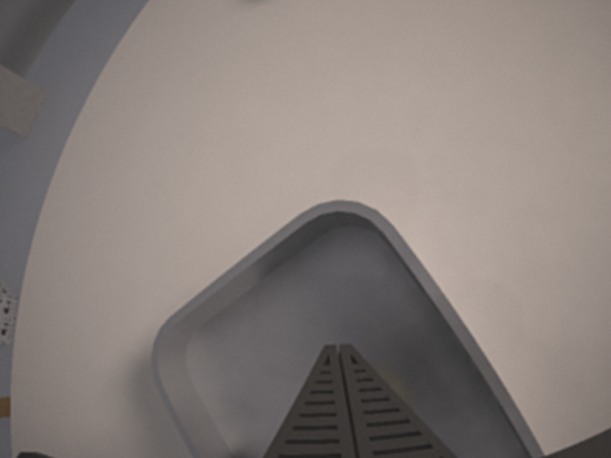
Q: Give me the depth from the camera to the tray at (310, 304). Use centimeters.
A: Estimated at 19.2 centimeters.
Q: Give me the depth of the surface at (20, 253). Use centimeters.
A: Estimated at 168.9 centimeters.
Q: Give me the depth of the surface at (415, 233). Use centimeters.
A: Estimated at 18.6 centimeters.
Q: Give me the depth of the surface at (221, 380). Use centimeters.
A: Estimated at 19.8 centimeters.
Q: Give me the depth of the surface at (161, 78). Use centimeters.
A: Estimated at 30.6 centimeters.
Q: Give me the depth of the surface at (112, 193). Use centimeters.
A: Estimated at 28.4 centimeters.
